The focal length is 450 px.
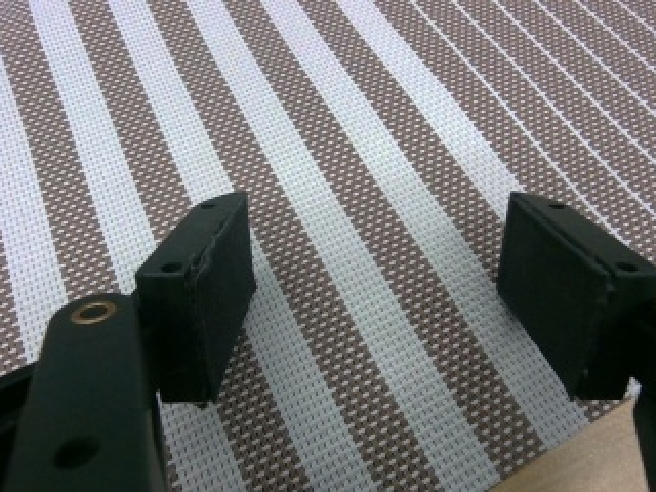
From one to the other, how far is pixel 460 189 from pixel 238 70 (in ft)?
0.304

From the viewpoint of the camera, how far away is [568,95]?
15.8 cm

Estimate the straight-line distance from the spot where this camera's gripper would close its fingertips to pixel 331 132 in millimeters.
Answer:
59

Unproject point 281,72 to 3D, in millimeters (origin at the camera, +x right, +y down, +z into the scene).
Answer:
(-17, -64, 166)

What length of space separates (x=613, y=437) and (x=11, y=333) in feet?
0.508

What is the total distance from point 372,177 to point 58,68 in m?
0.125

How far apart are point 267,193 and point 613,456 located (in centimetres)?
11.9

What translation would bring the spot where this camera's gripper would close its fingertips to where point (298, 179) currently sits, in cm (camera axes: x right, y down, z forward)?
(-2.0, -1.7, 3.8)

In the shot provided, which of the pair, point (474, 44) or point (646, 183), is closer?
point (646, 183)

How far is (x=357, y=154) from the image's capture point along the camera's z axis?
0.149 metres

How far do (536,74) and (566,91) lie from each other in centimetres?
1.3

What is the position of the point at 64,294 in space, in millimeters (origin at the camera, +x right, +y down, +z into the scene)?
(-70, 13, 122)

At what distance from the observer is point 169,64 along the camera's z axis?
16.9cm

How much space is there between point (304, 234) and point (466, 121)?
0.232 feet

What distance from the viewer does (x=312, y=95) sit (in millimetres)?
161

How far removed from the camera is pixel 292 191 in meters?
0.144

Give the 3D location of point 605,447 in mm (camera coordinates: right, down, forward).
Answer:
(70, 51, 108)

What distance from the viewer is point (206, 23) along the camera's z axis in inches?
7.02

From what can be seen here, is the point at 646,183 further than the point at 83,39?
No

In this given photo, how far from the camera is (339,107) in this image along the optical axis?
0.520ft

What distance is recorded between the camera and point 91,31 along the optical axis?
178 mm

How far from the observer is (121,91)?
0.539ft

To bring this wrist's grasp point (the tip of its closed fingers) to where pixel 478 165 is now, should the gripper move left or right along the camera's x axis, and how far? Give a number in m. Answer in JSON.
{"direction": "right", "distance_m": 0.040}
